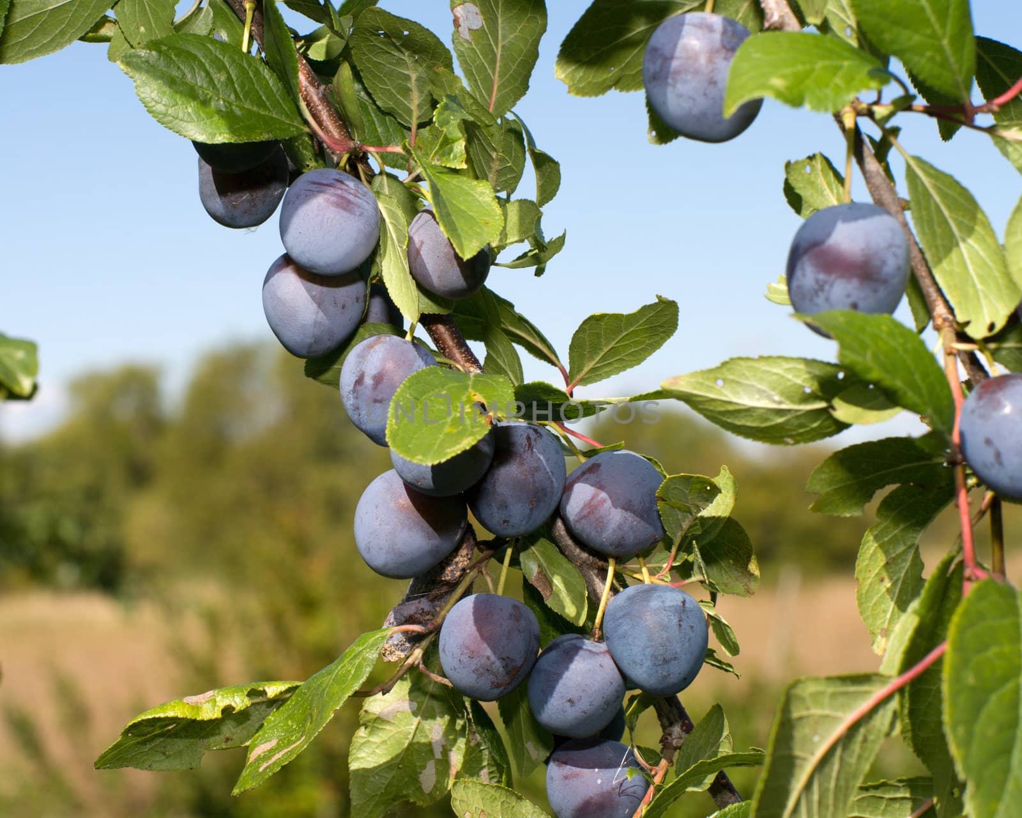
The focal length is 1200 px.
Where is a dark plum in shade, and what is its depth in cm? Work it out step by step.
Location: (695, 76)
Edge pixels: (682, 15), (709, 141)
Apparent span = √((709 − 682)² + (141 − 15)²) = 129 px
Actual span ≈ 3.2 cm
Distance = focal length × actual span / apparent span = 1200 × 3.2 / 129 = 29.8 cm
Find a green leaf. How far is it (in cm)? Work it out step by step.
Location: (194, 727)
Edge pixels: (96, 764), (296, 686)
Apparent span = √((296 − 96)² + (764 − 686)²) = 215 px
Actual span ≈ 6.1 cm
Distance = focal length × actual span / apparent span = 1200 × 6.1 / 215 = 34.0 cm
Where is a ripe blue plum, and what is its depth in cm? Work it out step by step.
Location: (848, 261)
Edge pixels: (788, 280), (907, 243)
Apparent span = √((907 − 788)² + (280 − 243)²) = 125 px
Actual span ≈ 2.8 cm
Distance = focal length × actual span / apparent span = 1200 × 2.8 / 125 = 26.9 cm
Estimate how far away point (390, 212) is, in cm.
34.8
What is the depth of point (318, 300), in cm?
34.9
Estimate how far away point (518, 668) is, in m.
0.335
